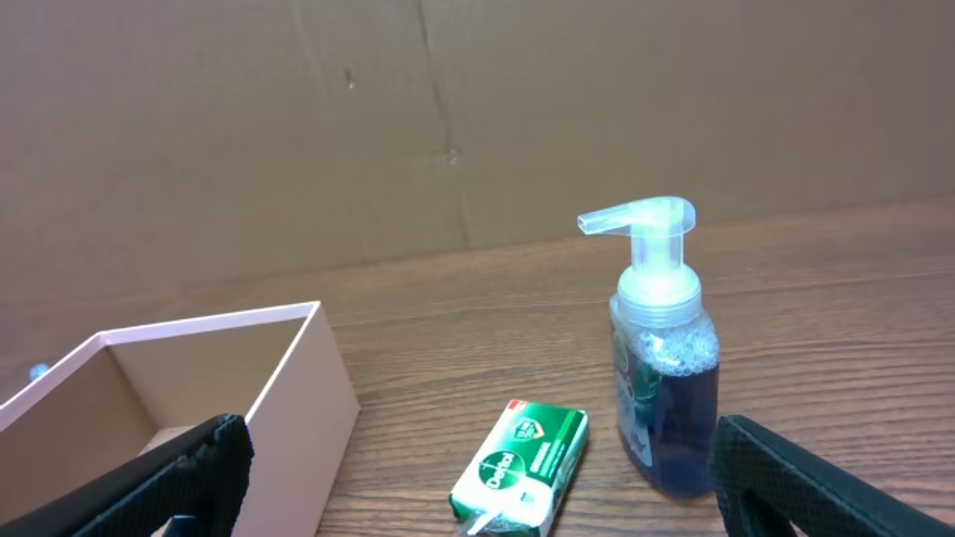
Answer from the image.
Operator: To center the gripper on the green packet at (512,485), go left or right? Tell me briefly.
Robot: From what I can see, right.
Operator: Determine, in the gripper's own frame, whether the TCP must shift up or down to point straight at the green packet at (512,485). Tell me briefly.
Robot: The gripper should go down.
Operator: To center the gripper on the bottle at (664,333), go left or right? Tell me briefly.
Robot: From what I can see, right.
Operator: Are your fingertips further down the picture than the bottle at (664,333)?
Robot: Yes.
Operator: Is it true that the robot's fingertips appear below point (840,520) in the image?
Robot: No.
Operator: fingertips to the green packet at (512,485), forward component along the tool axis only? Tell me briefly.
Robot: I'd say 12.6 centimeters.
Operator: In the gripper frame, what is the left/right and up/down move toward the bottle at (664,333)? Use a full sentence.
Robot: Move the gripper 9.2 centimeters to the right and 5.6 centimeters down.
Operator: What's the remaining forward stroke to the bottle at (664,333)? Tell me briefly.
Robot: It's 12.9 centimeters.
